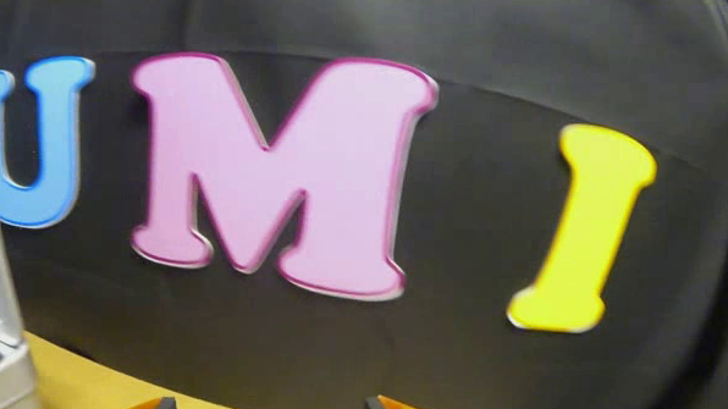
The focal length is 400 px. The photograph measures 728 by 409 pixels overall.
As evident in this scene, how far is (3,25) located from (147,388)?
812 millimetres

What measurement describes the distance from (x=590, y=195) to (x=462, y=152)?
0.188 m

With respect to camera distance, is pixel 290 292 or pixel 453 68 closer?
pixel 453 68

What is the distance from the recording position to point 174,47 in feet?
1.316

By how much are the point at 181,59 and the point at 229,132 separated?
4.90 inches

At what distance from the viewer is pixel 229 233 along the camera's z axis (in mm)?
448

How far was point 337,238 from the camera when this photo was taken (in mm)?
448

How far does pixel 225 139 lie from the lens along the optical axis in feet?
1.384

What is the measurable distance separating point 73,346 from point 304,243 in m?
0.538

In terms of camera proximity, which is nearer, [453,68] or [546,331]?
[453,68]

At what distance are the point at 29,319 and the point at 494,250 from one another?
0.847m

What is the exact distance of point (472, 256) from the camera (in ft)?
1.501

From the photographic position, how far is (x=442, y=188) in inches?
17.26

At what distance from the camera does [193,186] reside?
43.4 cm

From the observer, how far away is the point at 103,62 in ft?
1.311

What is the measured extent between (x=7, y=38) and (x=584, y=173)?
880 millimetres

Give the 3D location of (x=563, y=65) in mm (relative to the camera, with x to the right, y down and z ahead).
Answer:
(260, -197, 411)

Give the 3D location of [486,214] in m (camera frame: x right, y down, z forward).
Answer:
(0.147, 0.010, 0.445)

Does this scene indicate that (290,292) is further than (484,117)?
Yes

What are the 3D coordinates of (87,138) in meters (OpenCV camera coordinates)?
(-0.363, -0.113, 0.421)

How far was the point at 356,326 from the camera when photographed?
0.483 meters
